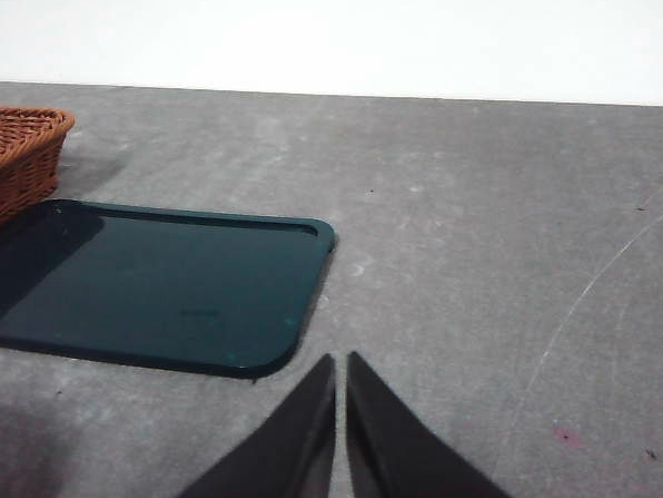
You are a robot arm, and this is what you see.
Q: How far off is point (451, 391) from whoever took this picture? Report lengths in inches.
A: About 10 inches.
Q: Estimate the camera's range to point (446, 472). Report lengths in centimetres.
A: About 7 centimetres.
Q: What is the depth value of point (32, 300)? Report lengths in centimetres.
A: About 33 centimetres.
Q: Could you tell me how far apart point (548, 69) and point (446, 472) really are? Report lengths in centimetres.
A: About 67 centimetres.
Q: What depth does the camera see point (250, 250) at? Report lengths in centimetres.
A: About 38 centimetres.
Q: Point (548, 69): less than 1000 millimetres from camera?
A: Yes.
